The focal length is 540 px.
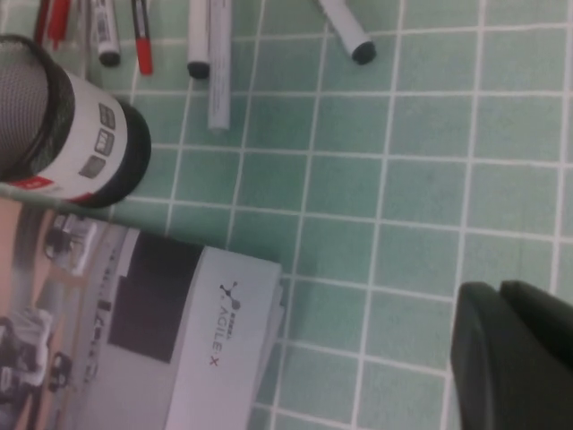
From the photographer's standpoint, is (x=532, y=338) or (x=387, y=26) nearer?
(x=532, y=338)

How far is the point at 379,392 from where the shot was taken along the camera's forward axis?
0.312 metres

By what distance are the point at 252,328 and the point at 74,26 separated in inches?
11.51

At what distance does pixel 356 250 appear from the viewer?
331 millimetres

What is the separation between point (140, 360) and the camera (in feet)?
1.161

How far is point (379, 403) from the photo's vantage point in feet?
1.021

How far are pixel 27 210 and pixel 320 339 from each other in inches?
9.33

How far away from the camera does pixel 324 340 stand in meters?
0.328

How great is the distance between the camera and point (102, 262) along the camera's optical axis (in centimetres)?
37.3

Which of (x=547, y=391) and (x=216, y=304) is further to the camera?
(x=216, y=304)

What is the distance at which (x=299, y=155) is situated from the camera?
35.6 centimetres

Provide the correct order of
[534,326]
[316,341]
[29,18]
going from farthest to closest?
[29,18]
[316,341]
[534,326]

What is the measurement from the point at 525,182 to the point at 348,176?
0.332 ft

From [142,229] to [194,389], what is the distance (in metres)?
0.118

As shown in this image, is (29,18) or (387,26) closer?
(387,26)

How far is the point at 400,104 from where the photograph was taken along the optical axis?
1.113 feet

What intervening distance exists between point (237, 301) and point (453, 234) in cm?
13.5

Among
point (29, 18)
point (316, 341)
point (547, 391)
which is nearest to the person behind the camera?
point (547, 391)

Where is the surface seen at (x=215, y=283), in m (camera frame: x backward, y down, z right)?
(-0.340, 0.039, -0.040)

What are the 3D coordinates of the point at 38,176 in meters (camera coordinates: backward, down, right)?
(-0.322, -0.026, -0.143)

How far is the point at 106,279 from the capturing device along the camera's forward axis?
0.370 metres

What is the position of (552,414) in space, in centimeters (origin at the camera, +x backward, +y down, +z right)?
(-6.6, 2.4, 3.3)
